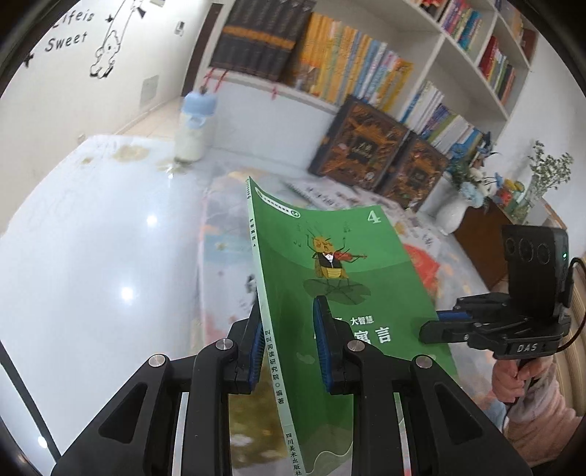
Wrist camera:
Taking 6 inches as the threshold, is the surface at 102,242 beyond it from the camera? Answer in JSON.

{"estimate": true}

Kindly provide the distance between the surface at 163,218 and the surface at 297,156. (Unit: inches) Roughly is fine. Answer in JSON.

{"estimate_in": 15}

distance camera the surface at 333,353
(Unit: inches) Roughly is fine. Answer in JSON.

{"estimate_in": 3}

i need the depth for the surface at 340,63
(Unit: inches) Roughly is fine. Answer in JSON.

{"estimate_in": 16}

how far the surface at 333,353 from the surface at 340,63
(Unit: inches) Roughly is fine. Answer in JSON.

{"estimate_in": 24}

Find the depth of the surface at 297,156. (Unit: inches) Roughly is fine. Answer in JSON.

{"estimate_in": 21}

